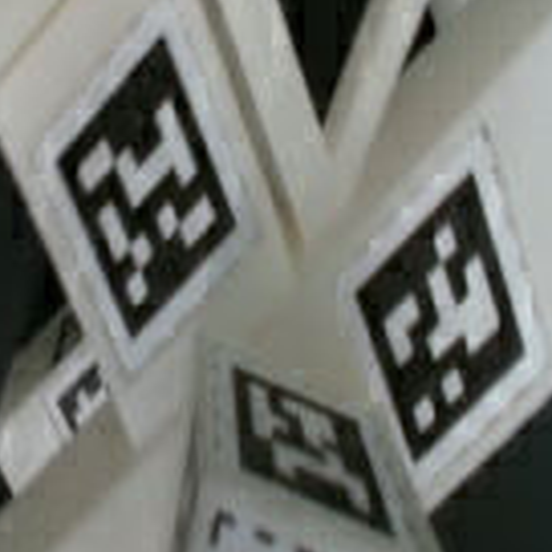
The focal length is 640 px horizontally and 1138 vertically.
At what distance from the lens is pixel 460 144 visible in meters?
0.10

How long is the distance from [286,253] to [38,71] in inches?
1.60

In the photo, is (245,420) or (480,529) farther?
(480,529)

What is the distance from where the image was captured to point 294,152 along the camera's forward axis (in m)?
0.11

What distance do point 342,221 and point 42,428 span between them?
0.11 m

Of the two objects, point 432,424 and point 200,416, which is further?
point 432,424

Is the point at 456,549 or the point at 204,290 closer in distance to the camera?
the point at 204,290

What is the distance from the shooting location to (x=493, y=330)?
0.11 m

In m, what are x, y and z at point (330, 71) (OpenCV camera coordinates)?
(0.016, -0.034, 0.195)

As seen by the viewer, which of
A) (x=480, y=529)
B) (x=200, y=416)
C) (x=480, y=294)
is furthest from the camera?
(x=480, y=529)

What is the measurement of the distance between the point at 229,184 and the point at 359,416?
29 millimetres

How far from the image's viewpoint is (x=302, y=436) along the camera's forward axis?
0.294ft

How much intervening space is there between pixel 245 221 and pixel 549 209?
47mm

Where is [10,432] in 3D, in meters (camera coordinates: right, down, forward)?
(-0.075, 0.025, 0.175)

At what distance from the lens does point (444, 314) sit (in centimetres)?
10.6

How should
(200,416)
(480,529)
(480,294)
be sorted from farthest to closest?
(480,529) → (480,294) → (200,416)

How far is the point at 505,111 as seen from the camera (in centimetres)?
10.1

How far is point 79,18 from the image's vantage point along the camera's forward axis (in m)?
0.09

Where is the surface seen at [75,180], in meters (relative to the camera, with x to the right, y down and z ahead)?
(-0.031, -0.008, 0.096)

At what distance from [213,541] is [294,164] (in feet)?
0.15

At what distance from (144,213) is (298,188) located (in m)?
0.03

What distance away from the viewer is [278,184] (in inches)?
4.33

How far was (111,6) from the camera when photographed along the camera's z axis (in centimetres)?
9.2
